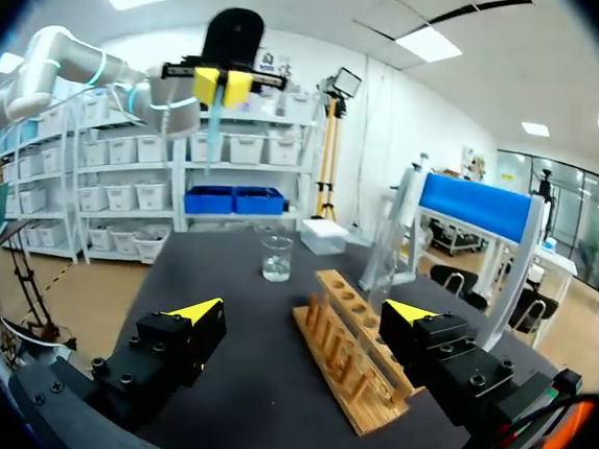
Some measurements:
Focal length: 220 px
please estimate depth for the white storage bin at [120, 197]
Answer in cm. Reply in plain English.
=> The depth is 142.9 cm.
